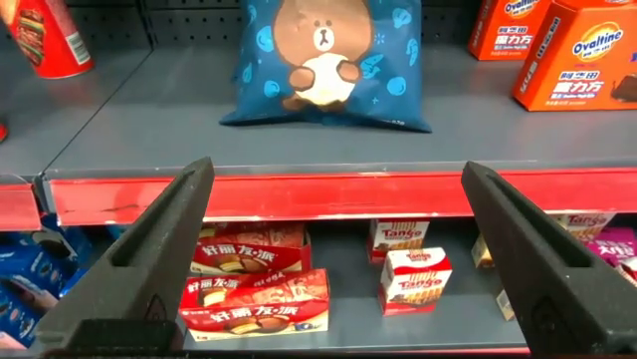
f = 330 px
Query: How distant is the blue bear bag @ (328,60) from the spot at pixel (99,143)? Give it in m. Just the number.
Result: 0.236
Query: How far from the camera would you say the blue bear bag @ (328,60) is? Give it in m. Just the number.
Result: 0.299
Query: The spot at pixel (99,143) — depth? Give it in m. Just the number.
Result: 0.312
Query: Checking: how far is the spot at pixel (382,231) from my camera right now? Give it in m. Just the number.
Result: 0.625
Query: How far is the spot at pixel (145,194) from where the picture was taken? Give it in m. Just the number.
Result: 0.278
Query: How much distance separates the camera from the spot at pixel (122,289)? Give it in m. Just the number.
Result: 0.069
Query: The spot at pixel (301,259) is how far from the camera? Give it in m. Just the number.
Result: 0.609
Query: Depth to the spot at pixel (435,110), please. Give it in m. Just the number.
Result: 0.353
